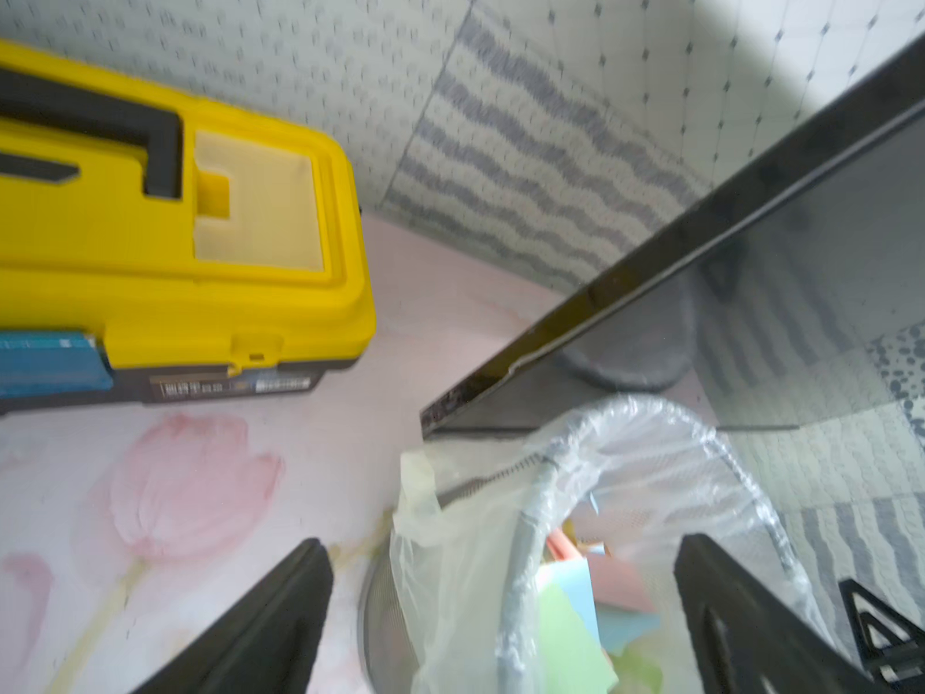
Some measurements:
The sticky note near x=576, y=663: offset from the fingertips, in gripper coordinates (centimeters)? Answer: Right: 4.0 centimeters, down: 16.3 centimeters, forward: 5.6 centimeters.
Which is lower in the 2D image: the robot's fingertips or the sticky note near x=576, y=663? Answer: The sticky note near x=576, y=663.
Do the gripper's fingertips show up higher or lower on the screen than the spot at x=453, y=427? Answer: Lower.
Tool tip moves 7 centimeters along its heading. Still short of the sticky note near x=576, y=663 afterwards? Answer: No.
